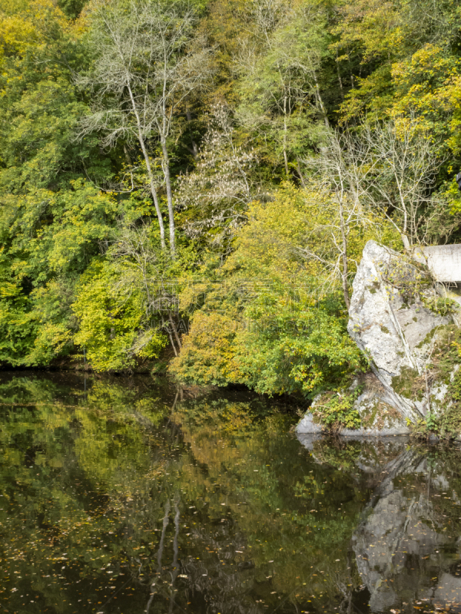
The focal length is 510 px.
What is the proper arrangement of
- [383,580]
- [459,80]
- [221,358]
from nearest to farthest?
[383,580], [459,80], [221,358]

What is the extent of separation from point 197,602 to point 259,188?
790 inches

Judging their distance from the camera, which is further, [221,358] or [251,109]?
[251,109]

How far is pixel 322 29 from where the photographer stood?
24766 mm

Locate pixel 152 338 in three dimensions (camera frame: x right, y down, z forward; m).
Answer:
(-3.90, 1.55, 25.53)

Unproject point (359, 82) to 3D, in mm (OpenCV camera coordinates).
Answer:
(6322, -11040, 25109)

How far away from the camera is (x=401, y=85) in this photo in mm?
19875

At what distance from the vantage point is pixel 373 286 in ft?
46.9

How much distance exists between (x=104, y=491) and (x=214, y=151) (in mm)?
19444

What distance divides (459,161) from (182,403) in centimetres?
1407

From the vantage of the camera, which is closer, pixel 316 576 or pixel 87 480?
pixel 316 576

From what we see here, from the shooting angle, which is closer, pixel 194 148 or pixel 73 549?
pixel 73 549

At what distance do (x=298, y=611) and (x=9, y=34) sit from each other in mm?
35321

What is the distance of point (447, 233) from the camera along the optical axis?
18125 mm

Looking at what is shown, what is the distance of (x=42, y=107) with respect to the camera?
28109 millimetres

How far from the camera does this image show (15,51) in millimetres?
32188

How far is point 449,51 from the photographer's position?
17812 mm

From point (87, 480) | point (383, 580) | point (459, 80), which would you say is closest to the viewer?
point (383, 580)

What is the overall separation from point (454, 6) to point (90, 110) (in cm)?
1873

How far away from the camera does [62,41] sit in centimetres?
2833

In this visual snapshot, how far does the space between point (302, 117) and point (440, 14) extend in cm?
796

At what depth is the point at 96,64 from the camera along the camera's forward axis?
91.9 feet

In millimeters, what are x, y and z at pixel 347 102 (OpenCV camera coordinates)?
(5502, -9614, 24000)
